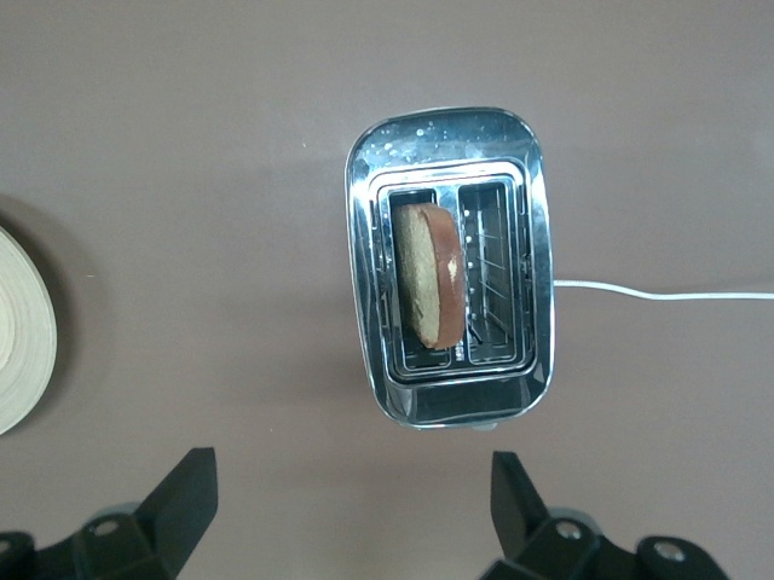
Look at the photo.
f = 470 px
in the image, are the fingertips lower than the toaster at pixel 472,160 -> yes
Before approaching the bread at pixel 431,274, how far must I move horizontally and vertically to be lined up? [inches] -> right 1.6 inches, then up 2.1 inches
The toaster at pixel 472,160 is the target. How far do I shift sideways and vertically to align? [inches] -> right 2.9 inches, then up 5.3 inches
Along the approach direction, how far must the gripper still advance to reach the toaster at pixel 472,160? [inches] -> 7.8 inches
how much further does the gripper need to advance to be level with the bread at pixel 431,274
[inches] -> 6.4 inches
